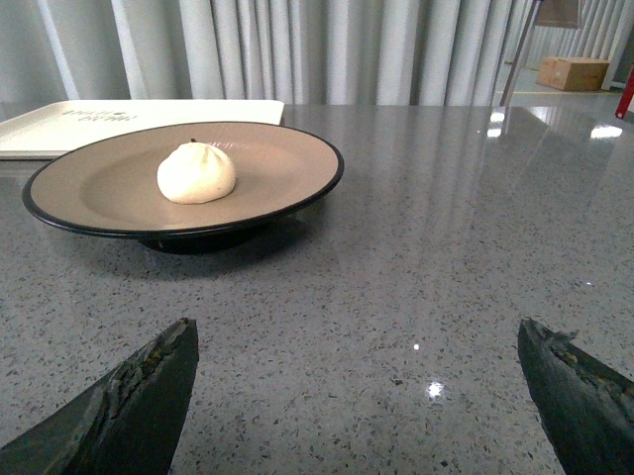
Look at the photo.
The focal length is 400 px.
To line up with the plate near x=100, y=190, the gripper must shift left.
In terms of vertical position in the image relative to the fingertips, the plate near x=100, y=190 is further up.
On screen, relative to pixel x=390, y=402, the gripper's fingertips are higher.
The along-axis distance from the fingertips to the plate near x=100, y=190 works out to 21 centimetres.
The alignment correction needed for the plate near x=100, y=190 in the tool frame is 18 centimetres to the left and 5 centimetres down.
